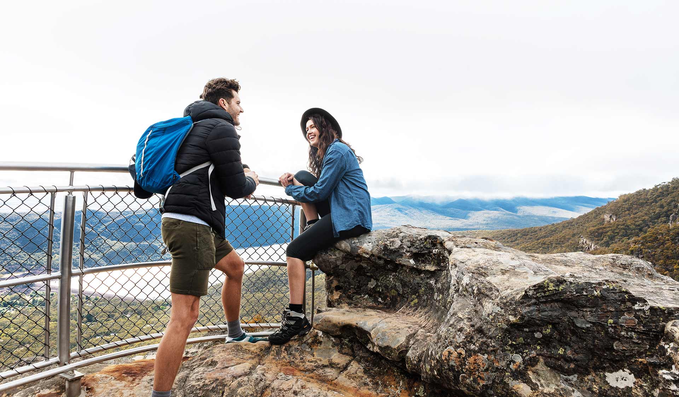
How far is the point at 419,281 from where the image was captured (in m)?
3.22

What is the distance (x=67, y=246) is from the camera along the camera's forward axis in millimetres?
2904

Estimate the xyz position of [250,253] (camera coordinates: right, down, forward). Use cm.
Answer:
(-90, 55, 362)

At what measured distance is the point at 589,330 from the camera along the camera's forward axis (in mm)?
1997

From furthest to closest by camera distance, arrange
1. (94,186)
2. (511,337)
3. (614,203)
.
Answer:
(614,203), (94,186), (511,337)

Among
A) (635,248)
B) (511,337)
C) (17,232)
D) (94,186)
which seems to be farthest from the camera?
(635,248)

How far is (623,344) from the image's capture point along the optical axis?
6.29 feet

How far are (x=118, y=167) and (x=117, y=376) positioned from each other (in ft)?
5.85

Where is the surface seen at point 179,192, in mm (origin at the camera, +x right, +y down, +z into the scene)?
(-1087, -42, 2447)

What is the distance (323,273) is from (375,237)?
2.38ft

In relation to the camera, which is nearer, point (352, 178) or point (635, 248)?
point (352, 178)

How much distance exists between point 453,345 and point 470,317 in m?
0.21

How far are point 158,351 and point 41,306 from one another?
1309mm

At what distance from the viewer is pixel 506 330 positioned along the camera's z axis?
2.10m

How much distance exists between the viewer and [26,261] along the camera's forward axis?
2652 mm

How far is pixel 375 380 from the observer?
2.78 meters

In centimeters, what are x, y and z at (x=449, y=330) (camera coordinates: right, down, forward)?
(69, 83, 227)

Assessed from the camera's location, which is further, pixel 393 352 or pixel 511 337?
pixel 393 352

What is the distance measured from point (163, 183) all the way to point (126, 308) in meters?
1.51

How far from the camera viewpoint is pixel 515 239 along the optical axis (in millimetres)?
34688

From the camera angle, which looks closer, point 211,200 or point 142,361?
point 211,200

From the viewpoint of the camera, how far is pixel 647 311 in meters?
1.88

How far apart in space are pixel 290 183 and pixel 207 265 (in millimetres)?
1279
